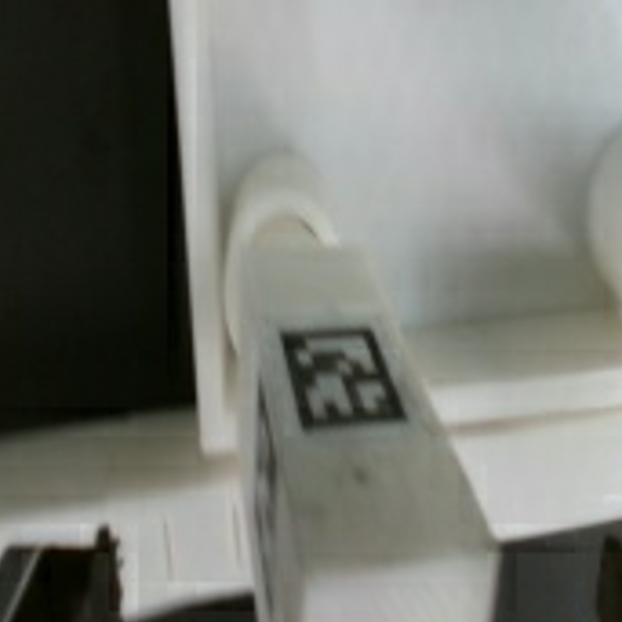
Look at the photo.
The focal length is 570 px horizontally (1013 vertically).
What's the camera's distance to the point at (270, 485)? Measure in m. 0.103
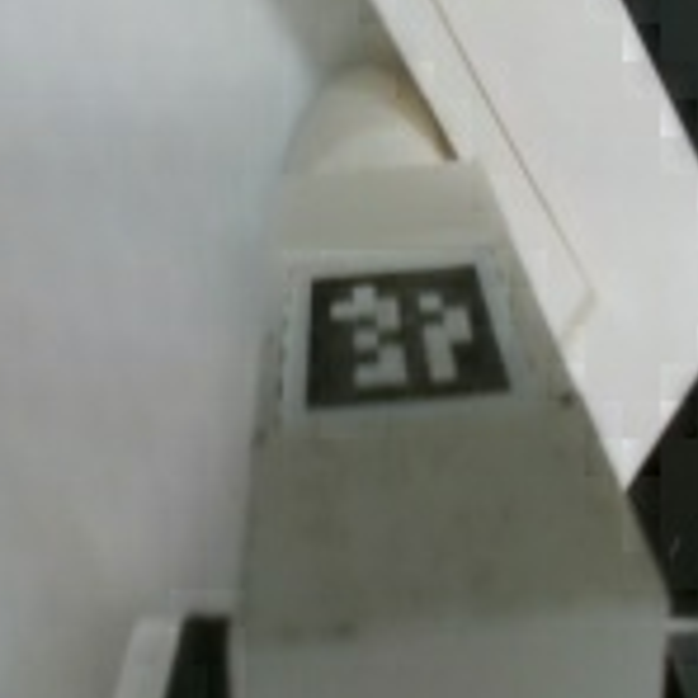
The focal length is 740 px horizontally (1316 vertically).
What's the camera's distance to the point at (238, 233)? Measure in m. 0.149
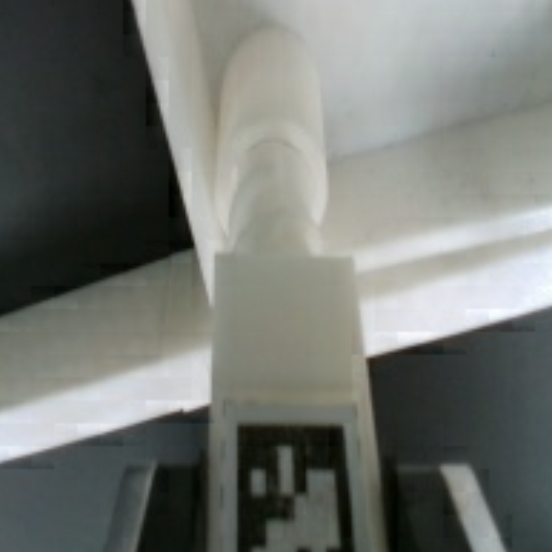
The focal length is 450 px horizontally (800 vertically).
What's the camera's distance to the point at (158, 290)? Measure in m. 0.182
